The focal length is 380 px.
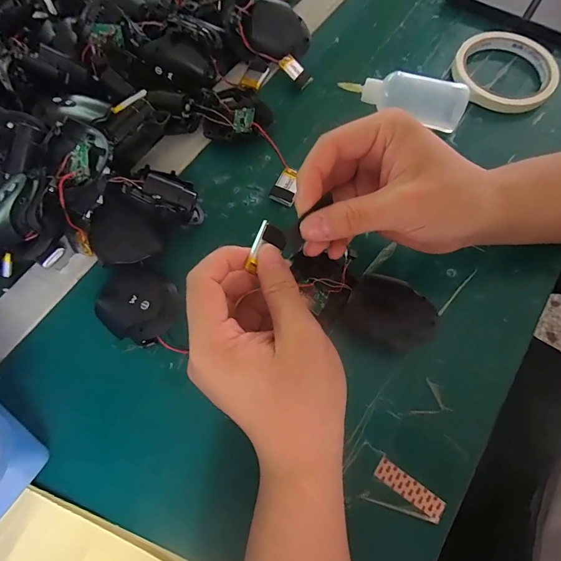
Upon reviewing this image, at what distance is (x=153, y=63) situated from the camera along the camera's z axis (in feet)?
1.105

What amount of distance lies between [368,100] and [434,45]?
12.0 cm

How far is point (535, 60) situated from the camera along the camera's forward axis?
1.230 feet

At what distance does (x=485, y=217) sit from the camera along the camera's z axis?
207 mm

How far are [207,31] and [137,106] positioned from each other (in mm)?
110

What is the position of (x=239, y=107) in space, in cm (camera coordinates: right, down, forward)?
(-3.8, -15.8, 34.3)

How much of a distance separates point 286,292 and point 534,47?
1.249ft

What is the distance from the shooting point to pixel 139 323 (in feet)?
0.826

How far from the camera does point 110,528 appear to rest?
0.221m

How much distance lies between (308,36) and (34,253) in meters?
0.315

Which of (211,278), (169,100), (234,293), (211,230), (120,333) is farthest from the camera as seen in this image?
(169,100)

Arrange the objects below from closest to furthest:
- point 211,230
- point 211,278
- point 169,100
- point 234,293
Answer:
point 211,278 → point 234,293 → point 211,230 → point 169,100

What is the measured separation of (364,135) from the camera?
8.23 inches

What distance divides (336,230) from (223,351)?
0.291 feet

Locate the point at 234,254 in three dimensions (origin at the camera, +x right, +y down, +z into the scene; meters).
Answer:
(-0.026, -0.015, 0.213)

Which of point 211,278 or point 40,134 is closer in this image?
point 211,278

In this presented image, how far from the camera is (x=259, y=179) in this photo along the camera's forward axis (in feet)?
1.055

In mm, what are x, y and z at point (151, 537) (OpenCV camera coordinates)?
(-76, 152, 222)

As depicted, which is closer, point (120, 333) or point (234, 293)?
point (234, 293)

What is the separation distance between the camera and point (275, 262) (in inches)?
8.33

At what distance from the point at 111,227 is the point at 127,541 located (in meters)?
0.203

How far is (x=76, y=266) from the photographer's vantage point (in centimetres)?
28.9

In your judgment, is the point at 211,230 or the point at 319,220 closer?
the point at 319,220
